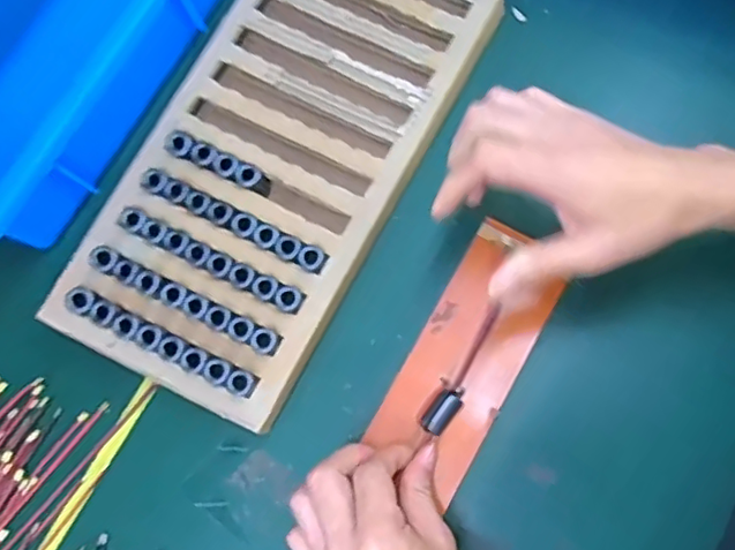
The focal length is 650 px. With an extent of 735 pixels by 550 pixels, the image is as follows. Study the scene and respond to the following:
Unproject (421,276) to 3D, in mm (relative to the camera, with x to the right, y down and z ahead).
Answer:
(40, 1, 470)

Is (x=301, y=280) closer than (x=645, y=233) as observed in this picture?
No

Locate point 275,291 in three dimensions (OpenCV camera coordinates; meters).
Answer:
(-0.060, 0.012, 0.453)

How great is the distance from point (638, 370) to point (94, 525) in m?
0.389

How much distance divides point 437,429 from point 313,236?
0.157 m

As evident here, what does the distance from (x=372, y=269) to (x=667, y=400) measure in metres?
0.228

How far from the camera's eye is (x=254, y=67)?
1.642ft

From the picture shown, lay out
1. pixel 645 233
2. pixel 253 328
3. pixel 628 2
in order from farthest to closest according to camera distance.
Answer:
1. pixel 628 2
2. pixel 253 328
3. pixel 645 233

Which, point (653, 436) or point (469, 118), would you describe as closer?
point (469, 118)

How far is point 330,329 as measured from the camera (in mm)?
461

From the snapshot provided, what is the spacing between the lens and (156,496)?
0.463 meters

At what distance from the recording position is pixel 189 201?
0.478 metres

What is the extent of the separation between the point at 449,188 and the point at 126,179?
0.251m

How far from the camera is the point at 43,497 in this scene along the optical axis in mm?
474

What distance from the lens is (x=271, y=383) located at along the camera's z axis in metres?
0.447

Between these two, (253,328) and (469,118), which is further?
(253,328)

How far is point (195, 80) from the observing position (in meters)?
0.508

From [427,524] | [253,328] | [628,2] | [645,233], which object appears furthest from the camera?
[628,2]

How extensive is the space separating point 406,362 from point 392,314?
37mm

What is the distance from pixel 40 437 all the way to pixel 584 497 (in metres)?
0.379

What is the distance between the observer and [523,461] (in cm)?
43.0

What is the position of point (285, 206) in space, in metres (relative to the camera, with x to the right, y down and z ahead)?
(-0.055, -0.047, 0.477)

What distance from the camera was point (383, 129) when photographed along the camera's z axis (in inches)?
18.84
